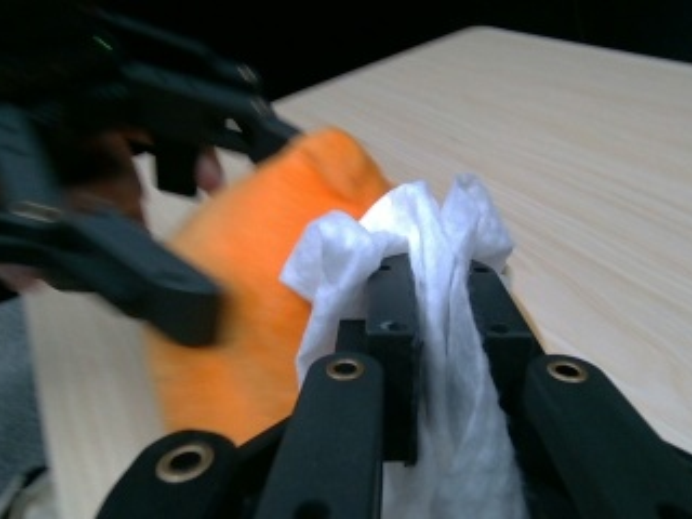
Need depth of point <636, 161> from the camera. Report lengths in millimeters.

332mm.

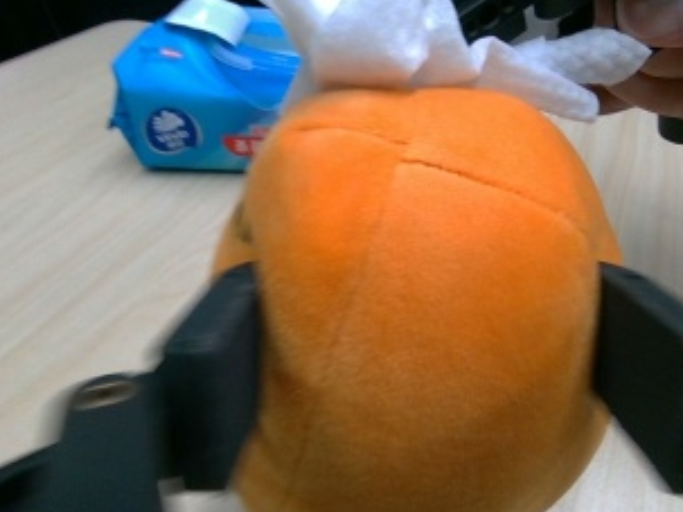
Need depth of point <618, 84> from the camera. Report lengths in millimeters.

161mm.

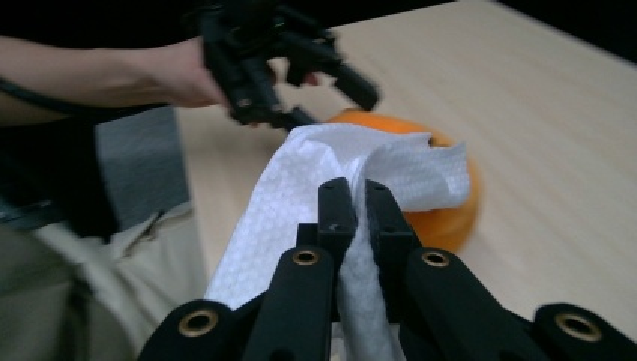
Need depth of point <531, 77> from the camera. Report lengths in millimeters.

421mm.

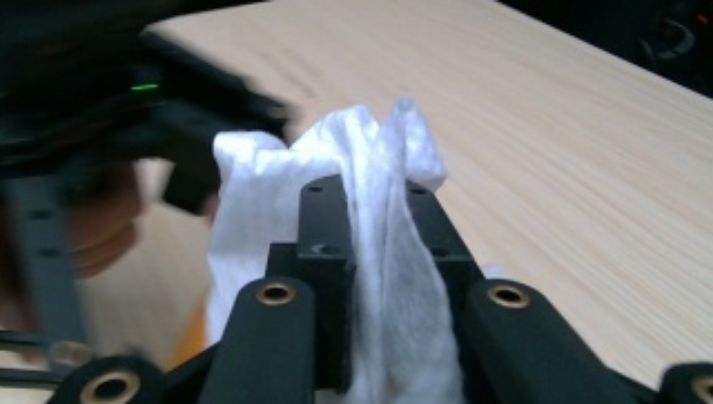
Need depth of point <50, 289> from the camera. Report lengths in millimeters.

102mm.

